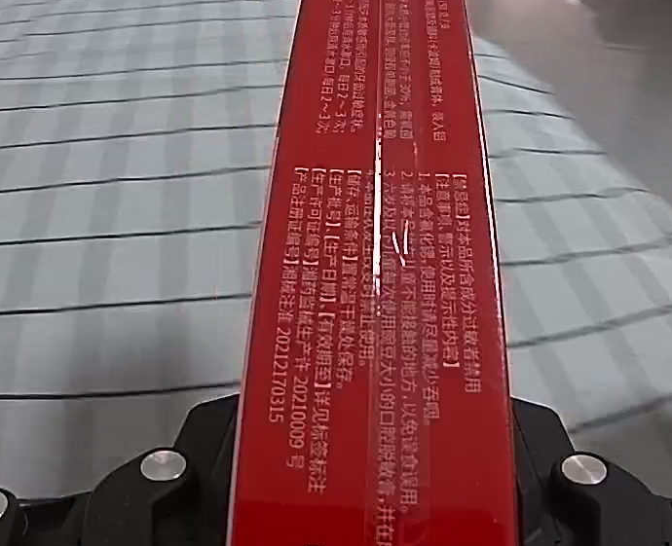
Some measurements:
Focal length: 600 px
what is distance between the spot at pixel [416, 24] and the spot at pixel [593, 529]
Report lengths in centimetres. Roughly is fine.
10 cm
what is distance between the spot at pixel [493, 5] and the spot at pixel [380, 347]
Report lengths in centimetres. Roughly is fine.
299 cm
what is distance between the spot at pixel [671, 64] and the spot at pixel [497, 126]
Report lengths in centimetres. Roughly is fine.
260 cm
Does the spot at pixel [497, 126] or the spot at pixel [671, 64] sit farther from the camera?
The spot at pixel [671, 64]
